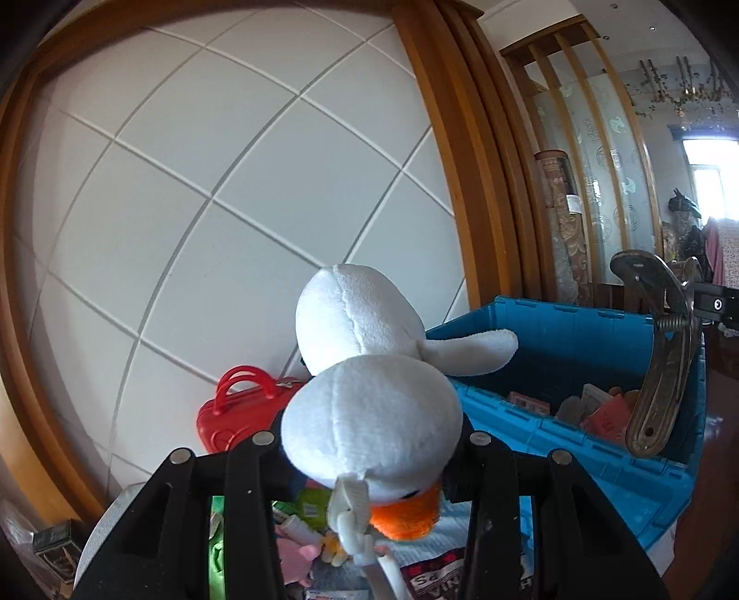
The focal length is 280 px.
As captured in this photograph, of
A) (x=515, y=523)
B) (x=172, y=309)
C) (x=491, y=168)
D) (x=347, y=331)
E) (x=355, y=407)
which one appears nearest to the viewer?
(x=515, y=523)

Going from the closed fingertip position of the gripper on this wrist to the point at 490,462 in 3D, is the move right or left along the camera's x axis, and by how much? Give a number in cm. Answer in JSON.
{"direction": "right", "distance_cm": 3.5}

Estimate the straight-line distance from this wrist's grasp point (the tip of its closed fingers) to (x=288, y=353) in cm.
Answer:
67.1

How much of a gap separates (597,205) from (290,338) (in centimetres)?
162.6

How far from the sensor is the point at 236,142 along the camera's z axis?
0.616 m

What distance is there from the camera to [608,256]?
1.120 meters

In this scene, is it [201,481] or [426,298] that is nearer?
[201,481]

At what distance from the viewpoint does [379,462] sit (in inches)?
2.56

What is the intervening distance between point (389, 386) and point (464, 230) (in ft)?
2.910

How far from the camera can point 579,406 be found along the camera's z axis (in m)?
0.395

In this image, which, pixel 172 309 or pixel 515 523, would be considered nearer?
pixel 515 523

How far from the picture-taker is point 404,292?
89.7 centimetres

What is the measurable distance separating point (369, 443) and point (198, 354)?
2.427 ft

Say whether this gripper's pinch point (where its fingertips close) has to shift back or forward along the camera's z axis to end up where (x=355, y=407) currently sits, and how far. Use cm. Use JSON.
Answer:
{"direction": "back", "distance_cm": 5.8}

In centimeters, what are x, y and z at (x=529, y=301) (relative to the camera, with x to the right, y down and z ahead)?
(39.4, -2.8, 61.5)

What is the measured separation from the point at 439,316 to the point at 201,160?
0.898 metres

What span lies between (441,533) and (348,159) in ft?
3.145

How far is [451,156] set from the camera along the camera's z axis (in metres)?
0.788

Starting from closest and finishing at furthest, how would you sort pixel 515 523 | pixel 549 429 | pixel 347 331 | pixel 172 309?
pixel 515 523
pixel 347 331
pixel 549 429
pixel 172 309

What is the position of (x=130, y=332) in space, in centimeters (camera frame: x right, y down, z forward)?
(-63.2, 5.3, 55.4)

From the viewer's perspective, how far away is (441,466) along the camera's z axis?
0.237 ft

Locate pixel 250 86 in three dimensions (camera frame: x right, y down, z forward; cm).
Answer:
(-35.3, -67.8, 59.2)

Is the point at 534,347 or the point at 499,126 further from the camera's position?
the point at 499,126

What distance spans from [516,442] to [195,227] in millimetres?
789

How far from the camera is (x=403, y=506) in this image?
7.6cm

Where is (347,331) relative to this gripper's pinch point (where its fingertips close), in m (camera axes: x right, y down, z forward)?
(-0.009, -0.027, -0.012)

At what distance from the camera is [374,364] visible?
8.4cm
